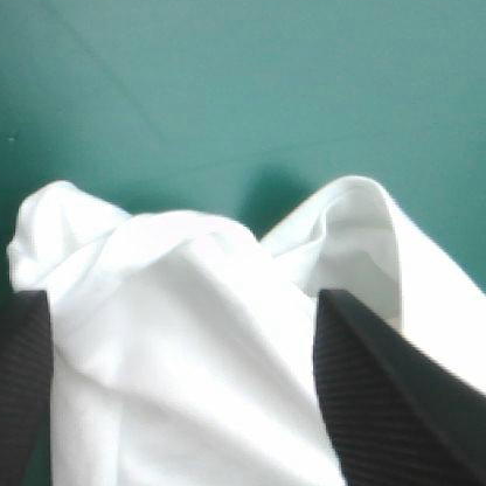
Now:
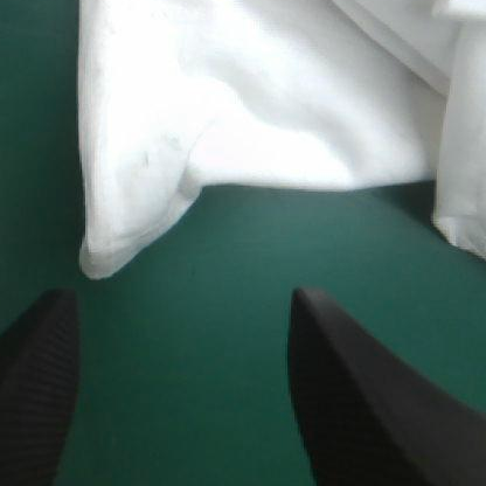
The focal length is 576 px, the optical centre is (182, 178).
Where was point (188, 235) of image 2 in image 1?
out of view
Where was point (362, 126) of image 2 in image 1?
out of view
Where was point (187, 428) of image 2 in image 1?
out of view
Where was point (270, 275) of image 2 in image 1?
out of view
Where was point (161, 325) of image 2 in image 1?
out of view
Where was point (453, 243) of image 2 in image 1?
out of view
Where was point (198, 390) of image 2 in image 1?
out of view
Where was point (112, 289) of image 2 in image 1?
out of view
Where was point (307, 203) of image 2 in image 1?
out of view
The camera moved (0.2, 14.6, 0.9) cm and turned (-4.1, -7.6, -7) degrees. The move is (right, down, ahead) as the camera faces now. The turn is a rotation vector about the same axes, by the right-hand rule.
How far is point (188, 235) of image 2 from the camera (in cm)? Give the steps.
Match in image 1: out of view, so can't triangulate
Depth by eye ~ 20.6 cm
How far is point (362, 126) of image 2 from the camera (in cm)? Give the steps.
Match in image 1: out of view, so can't triangulate
Depth by eye ~ 20.5 cm
